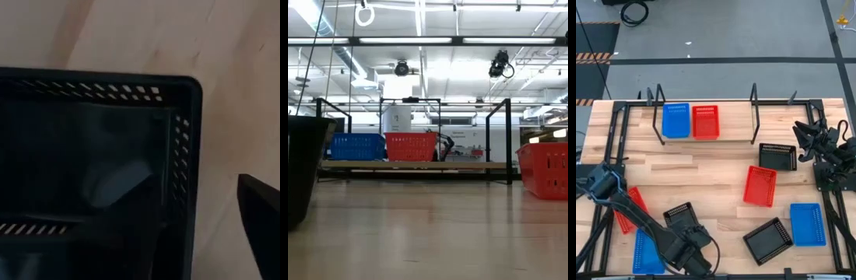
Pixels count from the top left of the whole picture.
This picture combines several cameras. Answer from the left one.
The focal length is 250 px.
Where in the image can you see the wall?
(190, 171)

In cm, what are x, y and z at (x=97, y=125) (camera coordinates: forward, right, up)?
(17.0, -2.7, 0.9)

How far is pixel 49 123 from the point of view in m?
0.17

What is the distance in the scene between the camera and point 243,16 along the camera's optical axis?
14.7 cm

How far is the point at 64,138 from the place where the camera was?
0.575ft

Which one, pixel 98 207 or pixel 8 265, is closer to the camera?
pixel 8 265

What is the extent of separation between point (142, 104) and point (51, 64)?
0.06m

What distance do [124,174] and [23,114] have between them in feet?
0.25

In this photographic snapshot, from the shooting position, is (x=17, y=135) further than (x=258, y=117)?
Yes

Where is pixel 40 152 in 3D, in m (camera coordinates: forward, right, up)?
(0.179, -0.065, -0.008)

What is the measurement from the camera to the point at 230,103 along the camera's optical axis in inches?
6.22

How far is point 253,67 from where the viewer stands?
15.2 centimetres

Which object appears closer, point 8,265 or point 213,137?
point 8,265

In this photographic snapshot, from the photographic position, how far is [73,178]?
180 millimetres

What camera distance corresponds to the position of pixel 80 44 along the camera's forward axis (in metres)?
0.16

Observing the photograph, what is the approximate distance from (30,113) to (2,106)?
18 millimetres

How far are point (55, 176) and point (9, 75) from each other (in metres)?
0.08

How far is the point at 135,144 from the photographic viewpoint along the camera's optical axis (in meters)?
0.17
